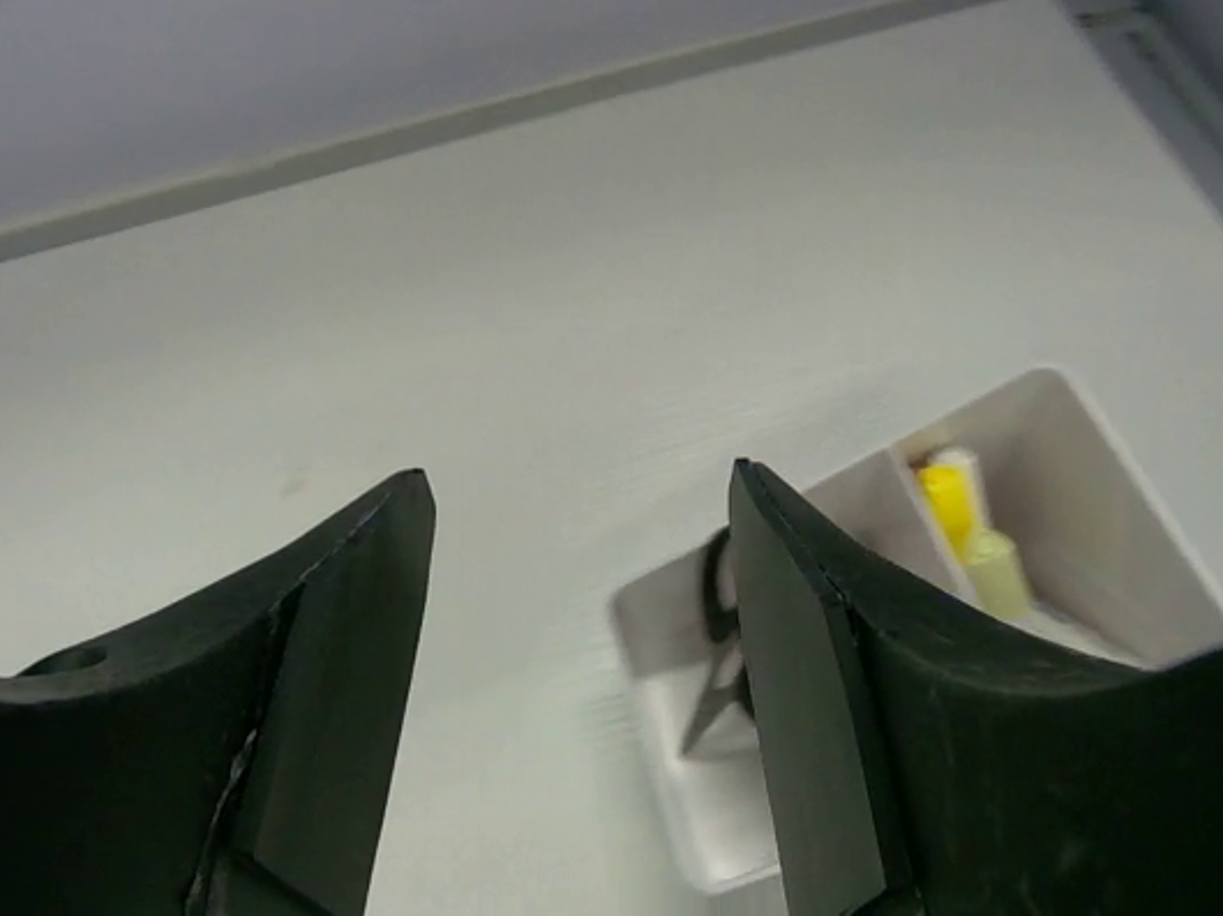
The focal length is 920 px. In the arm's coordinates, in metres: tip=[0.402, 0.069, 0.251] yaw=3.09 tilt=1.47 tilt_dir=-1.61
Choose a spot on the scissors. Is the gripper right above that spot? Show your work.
Scissors: at (711, 603)
Going straight down, the gripper lands at: (690, 762)
Error right in the image ≈ 0.014 m
Error up in the image ≈ 0.037 m
Image right, in the arm's axes = (cos(yaw), sin(yaw)) = (cos(3.09), sin(3.09)) = (-0.999, 0.052)
Image up, in the arm's axes = (-sin(yaw), cos(yaw)) = (-0.052, -0.999)
Move = error right × image right + error up × image up = 0.014 × (-0.999, 0.052) + 0.037 × (-0.052, -0.999) = (-0.016, -0.036) m
New position = tip + move = (0.402, 0.069) + (-0.016, -0.036) = (0.386, 0.033) m
Length of the move = √((-0.016)² + (-0.036)²) = 0.039 m
Lined up (within 0.02 m)? 0.039 ≥ 0.02, so no
